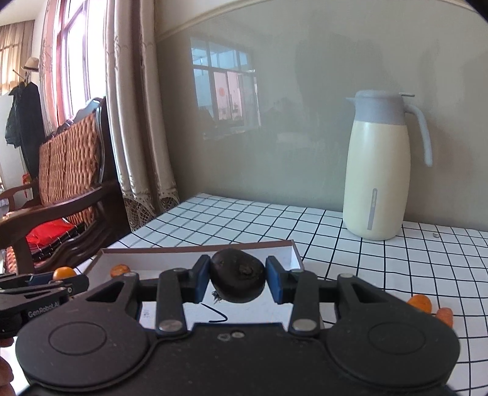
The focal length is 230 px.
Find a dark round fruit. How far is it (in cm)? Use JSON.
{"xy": [238, 279], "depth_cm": 12.0}
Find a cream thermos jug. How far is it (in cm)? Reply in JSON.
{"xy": [378, 171], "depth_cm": 32.1}
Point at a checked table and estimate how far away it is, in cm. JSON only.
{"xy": [366, 244], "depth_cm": 36.3}
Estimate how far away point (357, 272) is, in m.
0.305
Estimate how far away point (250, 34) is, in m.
0.443
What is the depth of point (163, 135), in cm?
62.9
